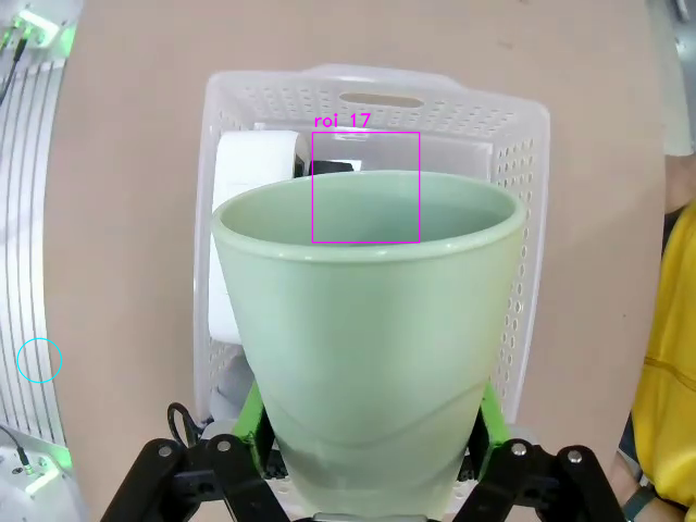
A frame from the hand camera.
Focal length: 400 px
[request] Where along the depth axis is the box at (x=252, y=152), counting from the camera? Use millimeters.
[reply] ~215 mm
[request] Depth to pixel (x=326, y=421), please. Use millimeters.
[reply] ~85 mm
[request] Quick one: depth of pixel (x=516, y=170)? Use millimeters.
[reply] ~245 mm
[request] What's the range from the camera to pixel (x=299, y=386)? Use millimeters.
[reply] ~82 mm
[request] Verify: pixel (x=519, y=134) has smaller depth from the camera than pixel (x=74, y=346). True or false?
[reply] true
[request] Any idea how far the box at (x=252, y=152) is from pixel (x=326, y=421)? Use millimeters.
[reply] ~172 mm
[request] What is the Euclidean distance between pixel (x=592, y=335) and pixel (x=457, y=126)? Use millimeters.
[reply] ~197 mm
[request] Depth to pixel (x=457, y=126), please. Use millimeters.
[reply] ~253 mm
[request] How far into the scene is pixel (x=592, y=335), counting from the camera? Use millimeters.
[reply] ~275 mm
